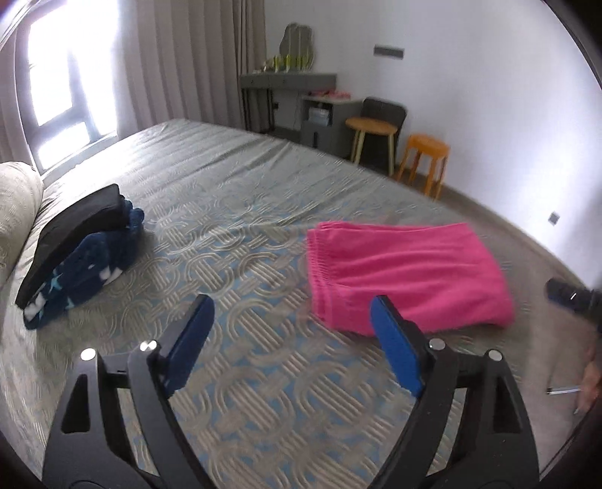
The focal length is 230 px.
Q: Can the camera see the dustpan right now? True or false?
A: false
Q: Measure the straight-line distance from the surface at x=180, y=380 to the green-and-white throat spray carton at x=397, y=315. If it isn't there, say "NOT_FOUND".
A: NOT_FOUND
Q: Where in the image do you see an orange stool, and how far from the camera (in centimeters)? If it isn't there, say "NOT_FOUND".
A: x=427, y=151, 117.6 centimetres
Q: Give a pixel on a wooden stool, and its distance along the optical axis in centimeters. If it isn't there, say "NOT_FOUND".
A: x=371, y=128, 142.4 centimetres
Q: Check whether the camera can see a patterned bedspread. True or false?
A: true
Q: Measure the straight-line distance from the surface at x=345, y=289 to the surface at x=414, y=368.
A: approximately 17.8 centimetres
